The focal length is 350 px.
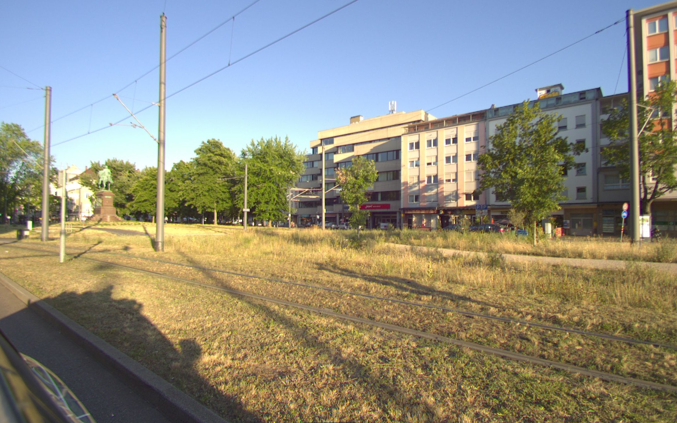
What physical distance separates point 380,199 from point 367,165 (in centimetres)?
5415

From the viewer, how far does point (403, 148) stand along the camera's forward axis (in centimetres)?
6106

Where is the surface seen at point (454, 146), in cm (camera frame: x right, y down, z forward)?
(1898, -981, 5515)

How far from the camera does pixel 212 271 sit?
10.6 metres

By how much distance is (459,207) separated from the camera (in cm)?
5414

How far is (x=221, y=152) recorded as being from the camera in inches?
2605

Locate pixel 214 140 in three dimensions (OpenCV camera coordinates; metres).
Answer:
(-22.60, -12.88, 66.94)

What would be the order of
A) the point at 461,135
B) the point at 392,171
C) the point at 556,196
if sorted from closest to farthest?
the point at 556,196 → the point at 461,135 → the point at 392,171

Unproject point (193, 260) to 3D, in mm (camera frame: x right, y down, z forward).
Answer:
(-5495, 1907, 13851)

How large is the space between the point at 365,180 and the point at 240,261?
26.4ft

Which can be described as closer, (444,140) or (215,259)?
(215,259)

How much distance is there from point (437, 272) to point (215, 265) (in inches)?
288

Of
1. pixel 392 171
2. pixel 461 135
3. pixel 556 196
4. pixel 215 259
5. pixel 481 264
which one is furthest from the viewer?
pixel 392 171

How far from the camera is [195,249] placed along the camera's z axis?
20.2 metres

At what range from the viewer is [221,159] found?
2562 inches

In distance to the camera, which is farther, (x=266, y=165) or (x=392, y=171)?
(x=392, y=171)

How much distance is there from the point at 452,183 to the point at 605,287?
4972 centimetres

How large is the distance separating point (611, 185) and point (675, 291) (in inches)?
1750

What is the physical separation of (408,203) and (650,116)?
32.5 metres

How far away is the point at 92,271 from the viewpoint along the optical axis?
1006 centimetres

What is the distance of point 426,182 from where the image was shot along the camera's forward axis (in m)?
58.6

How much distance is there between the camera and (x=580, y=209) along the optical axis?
145ft

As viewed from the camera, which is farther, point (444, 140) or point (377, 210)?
point (377, 210)
